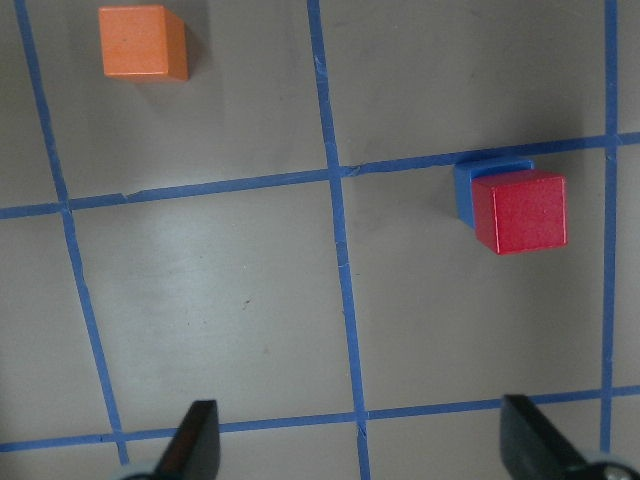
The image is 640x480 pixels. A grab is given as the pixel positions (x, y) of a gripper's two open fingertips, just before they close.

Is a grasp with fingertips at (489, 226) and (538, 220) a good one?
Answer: No

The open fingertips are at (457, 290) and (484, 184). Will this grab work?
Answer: No

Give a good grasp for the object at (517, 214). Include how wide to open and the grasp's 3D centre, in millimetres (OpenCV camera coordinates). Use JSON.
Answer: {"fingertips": [[496, 261], [535, 154]], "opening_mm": 83, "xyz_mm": [143, -23, 344]}

